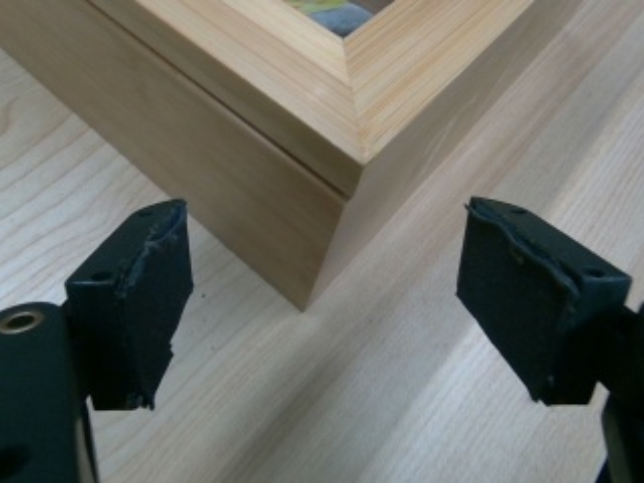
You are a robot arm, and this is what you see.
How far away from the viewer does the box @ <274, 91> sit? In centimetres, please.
approximately 8.8 centimetres

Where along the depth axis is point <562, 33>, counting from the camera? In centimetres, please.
approximately 25.2 centimetres

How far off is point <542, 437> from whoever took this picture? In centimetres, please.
approximately 14.9 centimetres

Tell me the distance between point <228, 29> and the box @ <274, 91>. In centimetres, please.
approximately 2.0 centimetres

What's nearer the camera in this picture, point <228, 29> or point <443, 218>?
point <228, 29>

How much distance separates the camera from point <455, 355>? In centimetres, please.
approximately 15.7 centimetres

